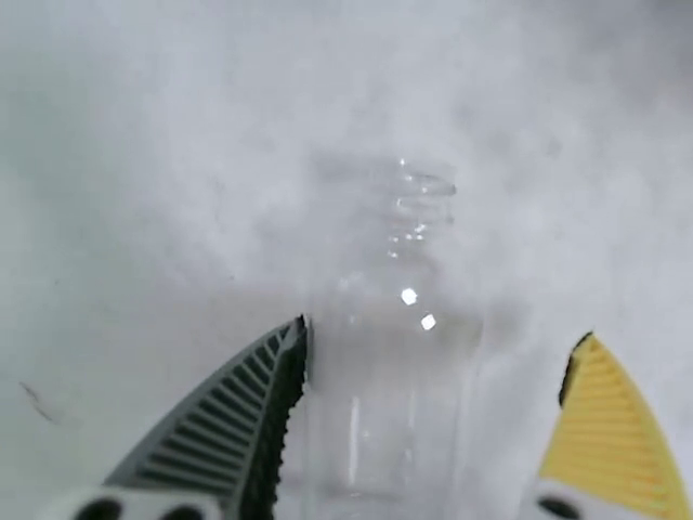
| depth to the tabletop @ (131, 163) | 15 centimeters |
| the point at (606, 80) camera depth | 12 centimeters |
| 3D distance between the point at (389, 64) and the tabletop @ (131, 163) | 8 centimeters |
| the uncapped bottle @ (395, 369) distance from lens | 14 centimeters |
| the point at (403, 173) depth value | 13 centimeters |
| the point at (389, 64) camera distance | 13 centimeters |
